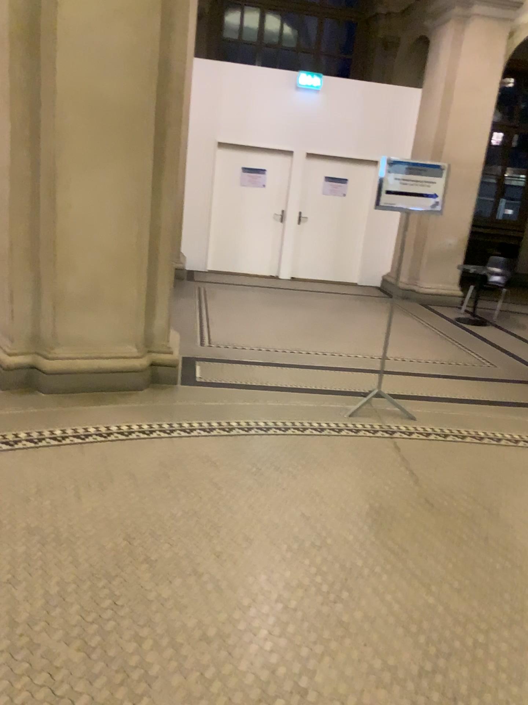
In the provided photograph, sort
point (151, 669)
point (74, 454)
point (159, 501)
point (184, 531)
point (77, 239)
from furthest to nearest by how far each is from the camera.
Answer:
point (77, 239) → point (74, 454) → point (159, 501) → point (184, 531) → point (151, 669)

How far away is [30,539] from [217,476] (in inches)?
39.0

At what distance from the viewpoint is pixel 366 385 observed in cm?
468

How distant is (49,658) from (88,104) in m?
3.01

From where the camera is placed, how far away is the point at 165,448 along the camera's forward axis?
330cm

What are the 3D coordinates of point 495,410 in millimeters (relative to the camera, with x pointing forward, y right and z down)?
(4500, 1799, 508)

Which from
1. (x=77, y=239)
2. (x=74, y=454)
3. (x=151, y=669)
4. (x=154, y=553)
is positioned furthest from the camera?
(x=77, y=239)

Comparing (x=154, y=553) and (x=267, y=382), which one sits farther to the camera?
(x=267, y=382)

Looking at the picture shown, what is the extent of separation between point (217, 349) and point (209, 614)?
3.04 m

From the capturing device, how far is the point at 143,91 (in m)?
3.64

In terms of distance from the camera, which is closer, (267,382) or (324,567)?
(324,567)

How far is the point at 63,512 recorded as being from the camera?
101 inches

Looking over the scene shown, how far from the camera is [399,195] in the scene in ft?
12.6

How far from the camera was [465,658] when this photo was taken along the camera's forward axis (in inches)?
79.6

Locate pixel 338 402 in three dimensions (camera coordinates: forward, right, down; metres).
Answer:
(4.30, 0.56, 0.42)

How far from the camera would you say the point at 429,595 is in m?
2.33

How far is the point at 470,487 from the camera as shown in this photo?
3232mm

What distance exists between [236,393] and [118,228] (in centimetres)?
142

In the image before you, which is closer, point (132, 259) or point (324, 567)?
point (324, 567)

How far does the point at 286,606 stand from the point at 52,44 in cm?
329

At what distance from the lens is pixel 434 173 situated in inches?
151

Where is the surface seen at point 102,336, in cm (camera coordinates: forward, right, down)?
(401, -111, -6)

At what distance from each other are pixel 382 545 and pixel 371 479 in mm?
609
